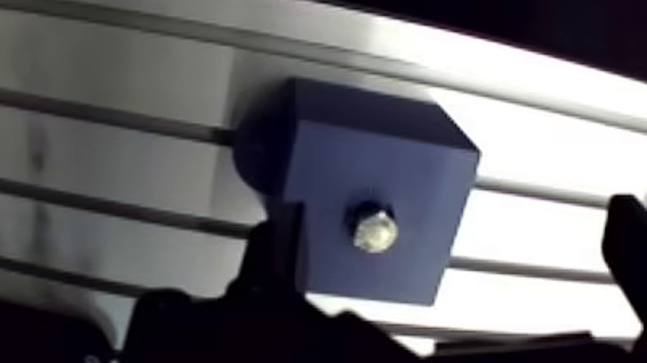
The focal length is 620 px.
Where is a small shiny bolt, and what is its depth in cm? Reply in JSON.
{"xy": [375, 228], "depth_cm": 24.0}
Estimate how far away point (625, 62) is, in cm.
31.4
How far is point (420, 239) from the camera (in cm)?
25.2
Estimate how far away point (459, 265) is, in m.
0.35
